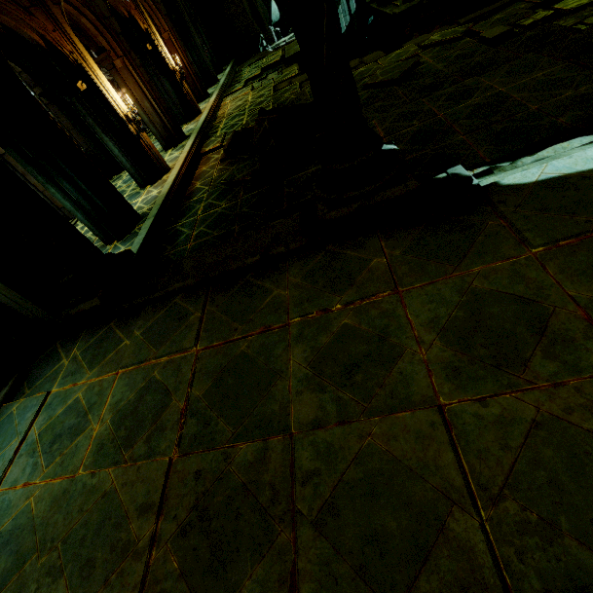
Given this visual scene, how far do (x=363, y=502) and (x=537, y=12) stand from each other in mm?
11606

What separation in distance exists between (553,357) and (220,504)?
8.26ft

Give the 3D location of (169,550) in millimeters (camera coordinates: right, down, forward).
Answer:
(-898, 1801, 2201)

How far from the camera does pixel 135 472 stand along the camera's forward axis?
2.68 m

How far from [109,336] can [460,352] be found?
14.0 ft

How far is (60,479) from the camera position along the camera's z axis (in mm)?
2997

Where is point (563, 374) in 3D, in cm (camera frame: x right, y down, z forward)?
(169, 50, 197)

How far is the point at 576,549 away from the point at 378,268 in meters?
2.28

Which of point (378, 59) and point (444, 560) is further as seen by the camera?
point (378, 59)

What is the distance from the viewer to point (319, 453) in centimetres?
219

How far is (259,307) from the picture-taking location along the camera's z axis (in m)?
3.49

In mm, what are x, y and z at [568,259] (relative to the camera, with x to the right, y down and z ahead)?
(2135, -289, 2451)

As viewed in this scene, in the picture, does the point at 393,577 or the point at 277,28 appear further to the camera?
the point at 277,28

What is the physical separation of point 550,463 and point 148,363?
12.0 ft

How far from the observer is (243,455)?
2.44 meters

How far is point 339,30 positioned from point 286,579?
4.10 metres

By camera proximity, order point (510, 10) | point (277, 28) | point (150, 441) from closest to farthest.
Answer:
point (150, 441)
point (510, 10)
point (277, 28)

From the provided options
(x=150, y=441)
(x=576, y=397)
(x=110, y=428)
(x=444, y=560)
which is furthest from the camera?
(x=110, y=428)

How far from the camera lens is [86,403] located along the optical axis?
141 inches

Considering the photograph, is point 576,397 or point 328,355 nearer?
point 576,397

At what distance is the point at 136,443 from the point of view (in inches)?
115

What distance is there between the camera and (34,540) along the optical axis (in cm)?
267

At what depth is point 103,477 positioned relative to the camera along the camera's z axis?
9.12 feet
